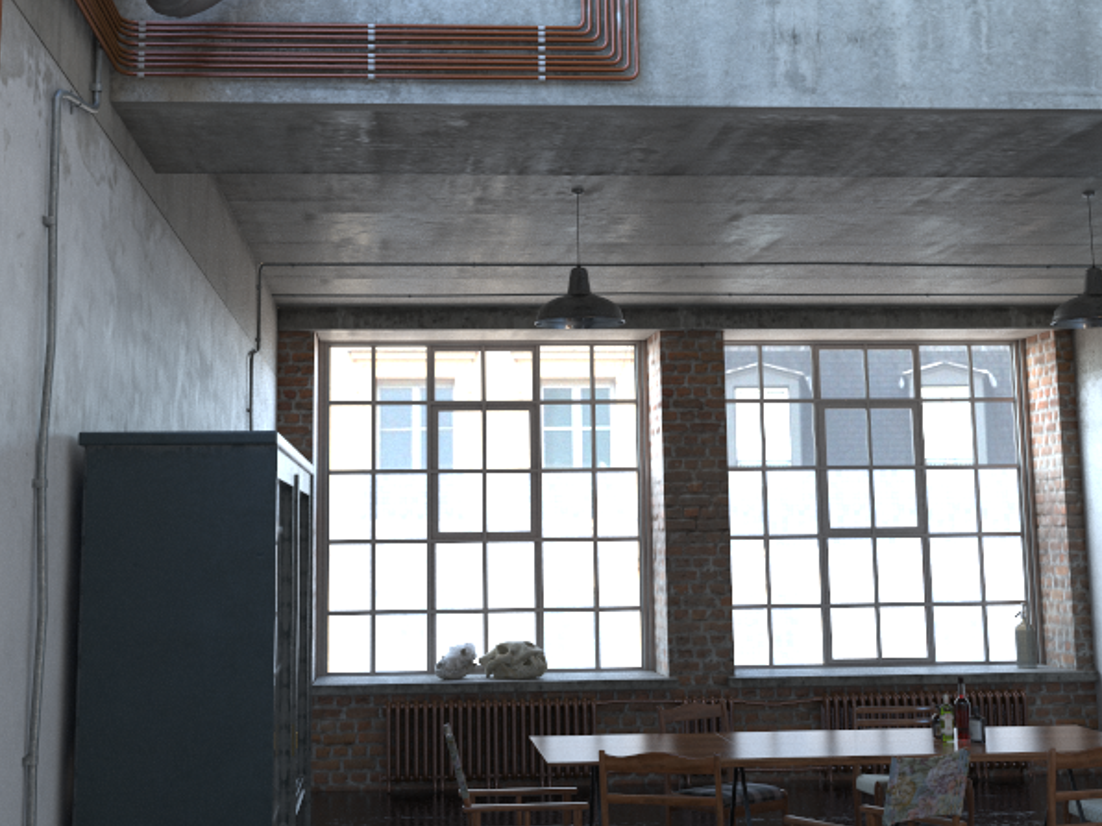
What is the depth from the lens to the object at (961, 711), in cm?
872.8
